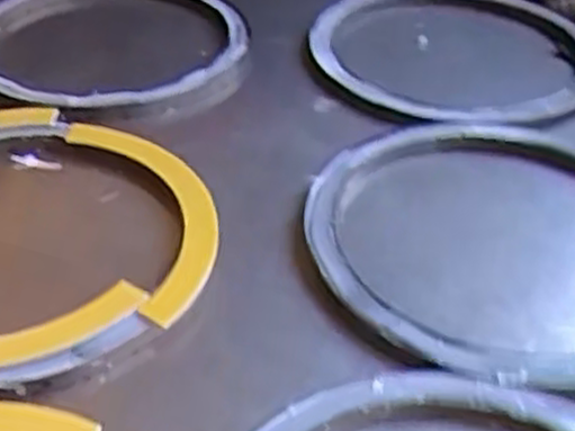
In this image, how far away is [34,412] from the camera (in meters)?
0.578

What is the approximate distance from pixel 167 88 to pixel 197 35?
16.7cm

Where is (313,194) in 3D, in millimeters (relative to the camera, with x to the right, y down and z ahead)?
(24, -20, 809)

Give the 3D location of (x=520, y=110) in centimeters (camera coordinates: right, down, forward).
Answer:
(23.3, -10.5, 88.8)

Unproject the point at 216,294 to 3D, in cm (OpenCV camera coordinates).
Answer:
(-6.0, 6.6, 74.3)

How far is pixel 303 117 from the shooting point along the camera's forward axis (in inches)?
35.84

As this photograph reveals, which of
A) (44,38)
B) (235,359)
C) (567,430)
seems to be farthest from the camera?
(44,38)

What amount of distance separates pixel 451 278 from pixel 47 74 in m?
0.581

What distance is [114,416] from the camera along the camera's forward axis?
628 millimetres

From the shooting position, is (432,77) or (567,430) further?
(432,77)

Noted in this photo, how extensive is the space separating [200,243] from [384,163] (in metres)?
0.224

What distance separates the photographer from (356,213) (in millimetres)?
801

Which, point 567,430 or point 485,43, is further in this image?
point 485,43

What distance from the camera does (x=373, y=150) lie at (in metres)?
0.856

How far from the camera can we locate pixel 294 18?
1105mm

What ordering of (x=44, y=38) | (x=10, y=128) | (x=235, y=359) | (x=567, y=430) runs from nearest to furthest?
(x=567, y=430) < (x=235, y=359) < (x=10, y=128) < (x=44, y=38)

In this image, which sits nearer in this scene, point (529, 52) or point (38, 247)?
point (38, 247)

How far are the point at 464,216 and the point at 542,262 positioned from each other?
8.4 cm

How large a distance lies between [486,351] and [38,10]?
0.693m

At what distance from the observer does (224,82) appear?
0.955 m

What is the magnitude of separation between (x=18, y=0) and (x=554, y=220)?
0.699 m

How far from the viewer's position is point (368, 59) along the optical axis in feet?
3.465

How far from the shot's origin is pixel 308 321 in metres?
0.705
